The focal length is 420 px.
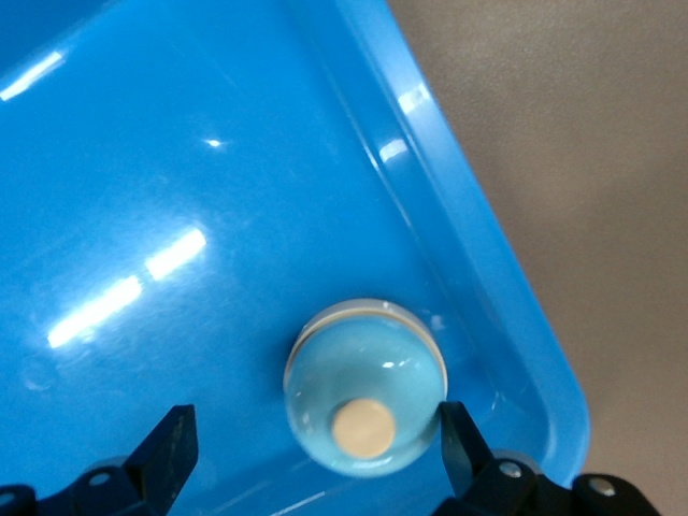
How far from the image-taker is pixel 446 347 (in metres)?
0.170

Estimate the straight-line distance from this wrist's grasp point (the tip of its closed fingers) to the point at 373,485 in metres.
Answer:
0.046

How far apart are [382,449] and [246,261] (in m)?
0.088

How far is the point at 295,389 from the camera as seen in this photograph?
0.148m

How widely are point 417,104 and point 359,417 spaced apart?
4.00 inches

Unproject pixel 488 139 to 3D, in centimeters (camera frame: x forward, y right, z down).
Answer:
(16.2, 5.5, -4.7)

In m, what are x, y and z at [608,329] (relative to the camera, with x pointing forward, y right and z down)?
(0.171, 0.109, 0.029)

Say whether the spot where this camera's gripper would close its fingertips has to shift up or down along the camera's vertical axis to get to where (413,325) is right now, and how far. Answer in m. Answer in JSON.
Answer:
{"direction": "up", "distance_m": 0.035}

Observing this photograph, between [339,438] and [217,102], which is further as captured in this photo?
[217,102]

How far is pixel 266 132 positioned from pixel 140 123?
0.051m

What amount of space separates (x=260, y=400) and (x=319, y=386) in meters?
0.052

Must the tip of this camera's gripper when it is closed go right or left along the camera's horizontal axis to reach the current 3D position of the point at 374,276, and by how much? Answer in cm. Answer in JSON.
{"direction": "right", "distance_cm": 2.2}

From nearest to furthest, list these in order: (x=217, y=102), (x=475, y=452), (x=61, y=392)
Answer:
(x=475, y=452) < (x=217, y=102) < (x=61, y=392)

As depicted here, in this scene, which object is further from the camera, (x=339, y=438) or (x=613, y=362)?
(x=613, y=362)

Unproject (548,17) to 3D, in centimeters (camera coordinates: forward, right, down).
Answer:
(15.4, 7.6, -9.1)

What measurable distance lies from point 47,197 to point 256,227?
3.45 inches

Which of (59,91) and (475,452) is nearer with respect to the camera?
(475,452)

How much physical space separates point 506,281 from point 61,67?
7.32 inches

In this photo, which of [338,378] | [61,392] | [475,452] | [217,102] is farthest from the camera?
[61,392]

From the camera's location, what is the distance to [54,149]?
0.166m

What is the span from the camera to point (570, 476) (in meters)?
0.147

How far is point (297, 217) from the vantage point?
0.544 ft

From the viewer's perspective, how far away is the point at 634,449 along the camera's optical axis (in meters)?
0.179

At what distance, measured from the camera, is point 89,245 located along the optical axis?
0.172m

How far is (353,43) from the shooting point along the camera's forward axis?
134mm

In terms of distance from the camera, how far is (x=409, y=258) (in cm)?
16.6

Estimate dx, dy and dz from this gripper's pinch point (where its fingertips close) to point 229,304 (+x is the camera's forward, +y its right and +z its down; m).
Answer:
(0.010, -0.038, -0.041)
